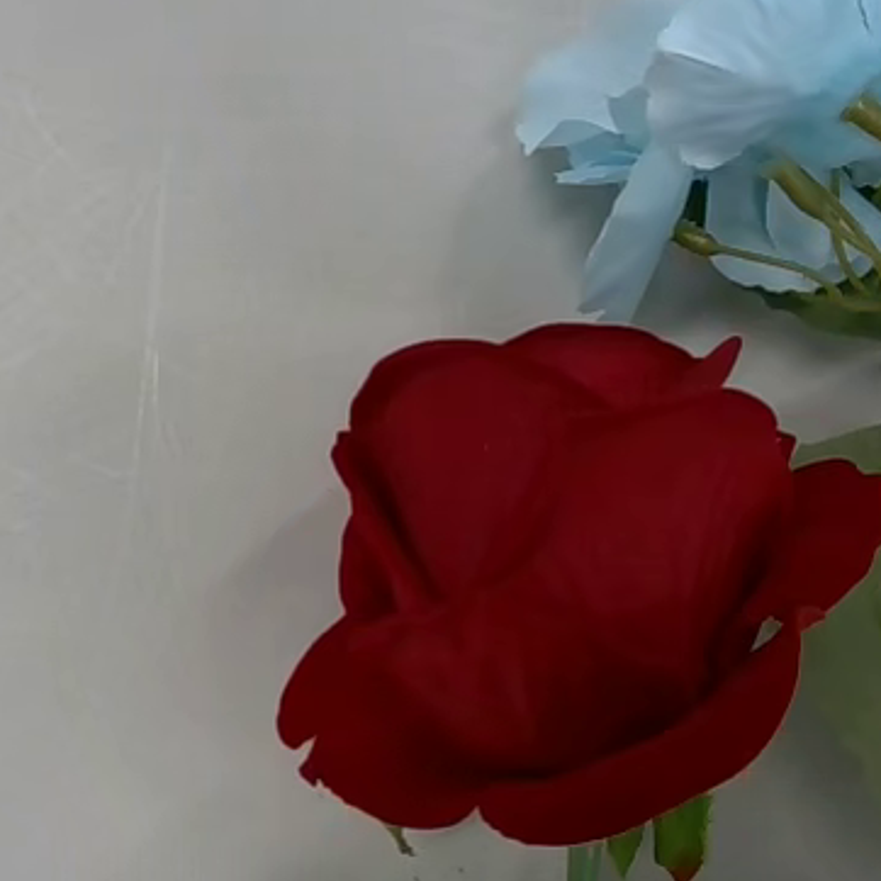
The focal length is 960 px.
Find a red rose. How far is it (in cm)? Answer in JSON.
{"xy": [560, 580], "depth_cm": 11.9}
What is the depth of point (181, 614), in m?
0.17
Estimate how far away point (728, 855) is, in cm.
19.2
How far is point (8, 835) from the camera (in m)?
0.16
